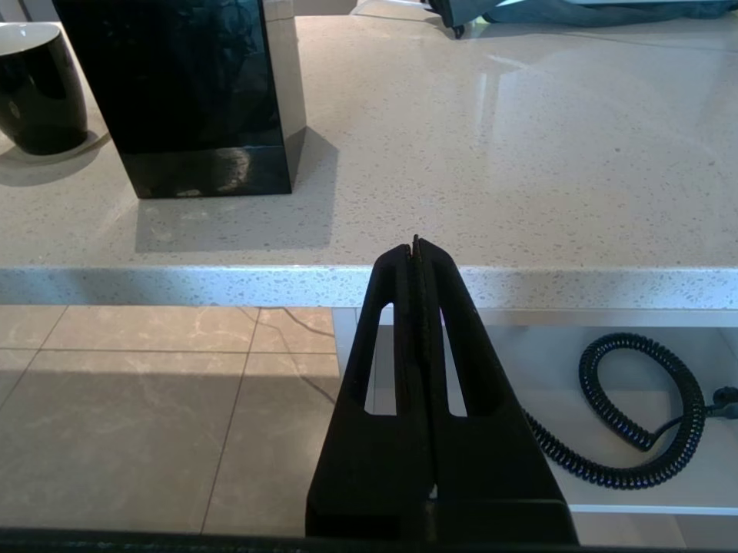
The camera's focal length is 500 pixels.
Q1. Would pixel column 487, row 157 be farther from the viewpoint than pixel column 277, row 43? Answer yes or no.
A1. yes

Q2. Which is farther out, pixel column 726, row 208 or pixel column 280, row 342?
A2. pixel column 280, row 342

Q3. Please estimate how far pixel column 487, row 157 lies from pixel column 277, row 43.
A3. 22.7 cm

